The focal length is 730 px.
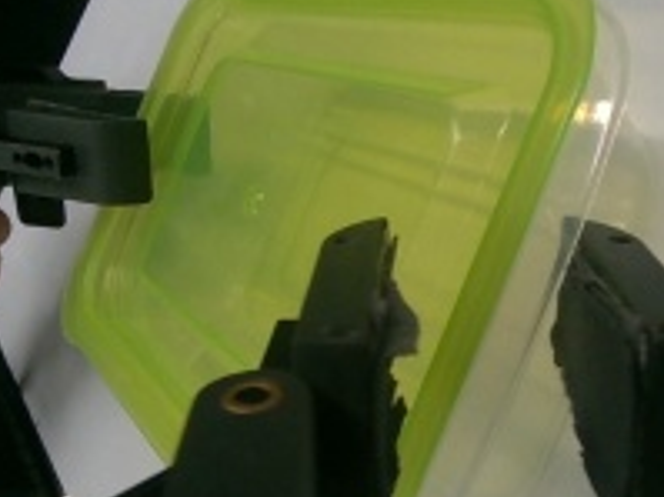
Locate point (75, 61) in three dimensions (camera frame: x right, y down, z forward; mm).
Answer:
(-154, -114, 458)

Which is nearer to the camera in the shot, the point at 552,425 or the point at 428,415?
the point at 428,415

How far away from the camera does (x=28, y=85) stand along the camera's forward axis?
0.254 m

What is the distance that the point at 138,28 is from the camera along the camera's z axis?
1.283 feet

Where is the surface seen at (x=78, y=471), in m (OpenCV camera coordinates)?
(-0.098, 0.088, 0.299)

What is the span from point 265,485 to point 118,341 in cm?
15.3

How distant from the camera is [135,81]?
1.219 feet

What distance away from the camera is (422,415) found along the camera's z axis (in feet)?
0.341

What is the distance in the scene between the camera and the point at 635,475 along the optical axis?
70 millimetres

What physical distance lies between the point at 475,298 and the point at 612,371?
2.4cm

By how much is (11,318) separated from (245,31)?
0.868ft

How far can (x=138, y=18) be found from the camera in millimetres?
396

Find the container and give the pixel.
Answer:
(378, 121)

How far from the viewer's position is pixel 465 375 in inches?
3.82

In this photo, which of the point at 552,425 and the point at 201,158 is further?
the point at 201,158

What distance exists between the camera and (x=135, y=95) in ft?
0.769

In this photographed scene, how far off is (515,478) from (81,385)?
22.5 cm
